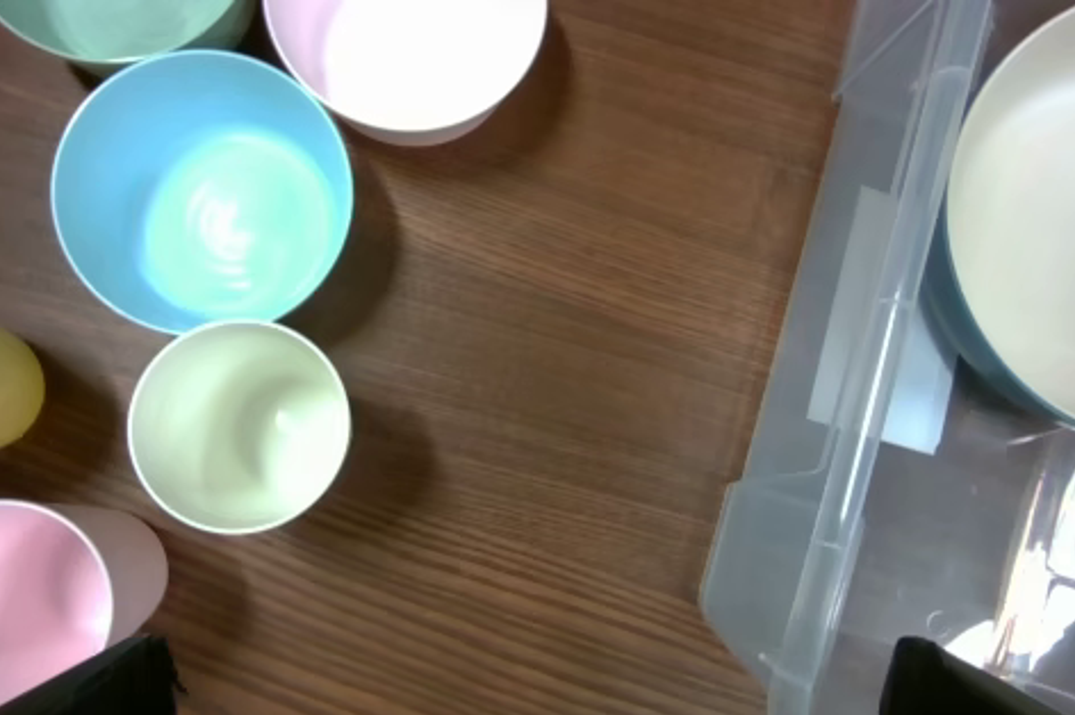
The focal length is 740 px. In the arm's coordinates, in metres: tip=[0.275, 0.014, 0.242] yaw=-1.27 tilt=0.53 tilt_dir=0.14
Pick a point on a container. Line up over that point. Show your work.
Container: at (939, 520)
Where the gripper would land: (482, 519)
Error right in the image ≈ 0.229 m
Error up in the image ≈ -0.001 m
Image right, in the arm's axes = (cos(yaw), sin(yaw)) = (cos(-1.27), sin(-1.27)) = (0.296, -0.955)
Image up, in the arm's axes = (-sin(yaw), cos(yaw)) = (0.955, 0.296)
Move = error right * image right + error up * image up = 0.229 * (0.296, -0.955) + (-0.001) * (0.955, 0.296) = (0.067, -0.219) m
Target = tip + move = (0.275, 0.014) + (0.067, -0.219) = (0.342, -0.205) m
Length of the move = sqrt(0.067^2 + (-0.219)^2) = 0.229 m
Lined up to begin with (within 0.02 m)? 0.229 >= 0.02, so no
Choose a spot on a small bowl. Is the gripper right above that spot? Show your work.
Small bowl: at (201, 169)
Where the gripper would land: (482, 519)
Error right in the image ≈ -0.133 m
Error up in the image ≈ 0.163 m
Image right, in the arm's axes = (cos(yaw), sin(yaw)) = (cos(-1.27), sin(-1.27)) = (0.296, -0.955)
Image up, in the arm's axes = (-sin(yaw), cos(yaw)) = (0.955, 0.296)
Move = error right * image right + error up * image up = -0.133 * (0.296, -0.955) + 0.163 * (0.955, 0.296) = (0.116, 0.175) m
Target = tip + move = (0.275, 0.014) + (0.116, 0.175) = (0.391, 0.189) m
Length of the move = sqrt(0.116^2 + 0.175^2) = 0.210 m
Lined up (within 0.02 m)? 0.210 >= 0.02, so no
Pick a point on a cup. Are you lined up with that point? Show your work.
Cup: at (23, 581)
Where the gripper would land: (482, 519)
Error right in the image ≈ -0.195 m
Error up in the image ≈ -0.025 m
Image right, in the arm's axes = (cos(yaw), sin(yaw)) = (cos(-1.27), sin(-1.27)) = (0.296, -0.955)
Image up, in the arm's axes = (-sin(yaw), cos(yaw)) = (0.955, 0.296)
Move = error right * image right + error up * image up = -0.195 * (0.296, -0.955) + (-0.025) * (0.955, 0.296) = (-0.082, 0.179) m
Target = tip + move = (0.275, 0.014) + (-0.082, 0.179) = (0.193, 0.193) m
Length of the move = sqrt((-0.082)^2 + 0.179^2) = 0.197 m
Lined up (within 0.02 m)? 0.197 >= 0.02, so no
